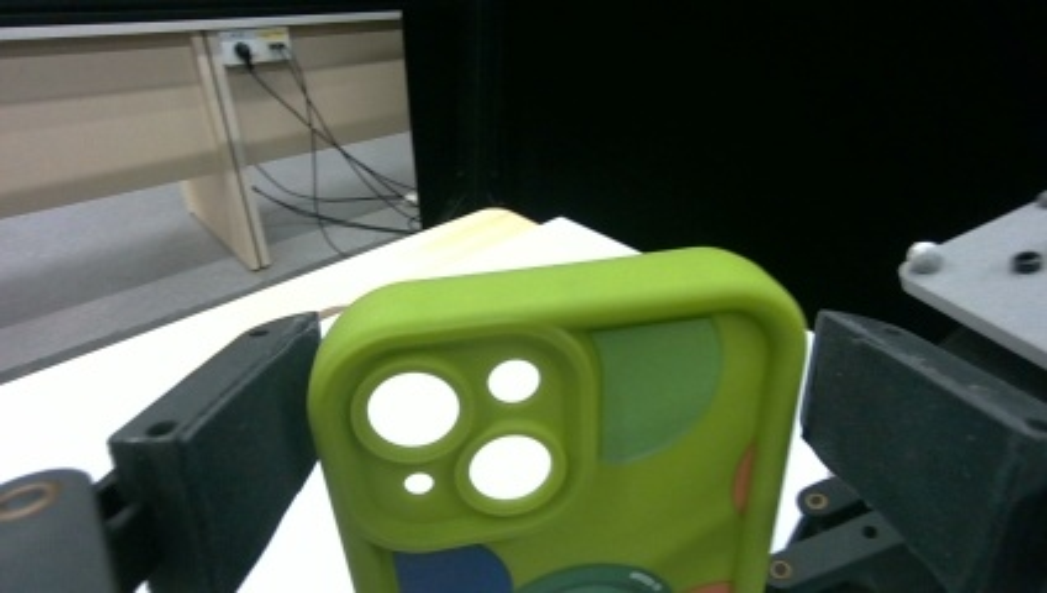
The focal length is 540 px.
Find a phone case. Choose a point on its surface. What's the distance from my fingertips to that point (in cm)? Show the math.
Where the fingertips would meet: pixel (567, 333), depth ~ 11.4 cm
Phone case: pixel (556, 433), depth ~ 8.1 cm
Ahead = object depth - fingertip depth = 8.1 - 11.4 = -3.3 cm
Right of the fingertips ~ -0.4 cm
Down from the fingertips ~ 1.3 cm
Distance = sqrt(ahead**2 + right**2 + down**2) = sqrt((-3.3)**2 + (-0.4)**2 + 1.3**2) = 3.6 cm
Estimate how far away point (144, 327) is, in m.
1.435
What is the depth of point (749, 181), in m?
0.978
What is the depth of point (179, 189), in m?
2.147
